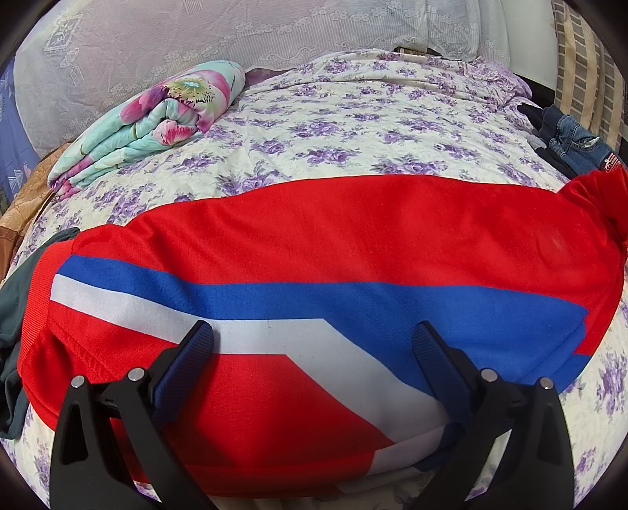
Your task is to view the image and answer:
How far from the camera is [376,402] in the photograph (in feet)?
0.272

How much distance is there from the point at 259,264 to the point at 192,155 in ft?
0.681

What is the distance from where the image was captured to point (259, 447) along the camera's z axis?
0.072m

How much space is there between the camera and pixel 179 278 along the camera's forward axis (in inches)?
4.47

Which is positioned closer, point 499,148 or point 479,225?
point 479,225

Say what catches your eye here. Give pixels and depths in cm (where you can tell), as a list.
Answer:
- folded floral quilt (157, 122): 27.8 cm
- purple-flowered sheet (353, 118): 32.5 cm
- dark green garment (16, 314)

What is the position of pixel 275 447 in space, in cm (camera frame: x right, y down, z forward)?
(-1.4, 7.5, 7.2)

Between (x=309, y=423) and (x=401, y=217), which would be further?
(x=401, y=217)

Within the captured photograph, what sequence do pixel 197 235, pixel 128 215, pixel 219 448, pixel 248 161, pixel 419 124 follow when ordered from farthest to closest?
pixel 419 124
pixel 248 161
pixel 128 215
pixel 197 235
pixel 219 448

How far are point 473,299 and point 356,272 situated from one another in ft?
0.215

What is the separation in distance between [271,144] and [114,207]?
0.208 meters

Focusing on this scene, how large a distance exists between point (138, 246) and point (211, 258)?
4.8cm

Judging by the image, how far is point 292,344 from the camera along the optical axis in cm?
10.1

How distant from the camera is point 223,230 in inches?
5.26

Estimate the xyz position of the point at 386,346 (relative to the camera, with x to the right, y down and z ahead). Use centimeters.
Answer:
(3.4, 4.0, 9.8)

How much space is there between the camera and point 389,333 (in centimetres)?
10.2

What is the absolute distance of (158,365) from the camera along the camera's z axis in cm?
6.9

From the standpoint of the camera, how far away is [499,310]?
0.097 meters
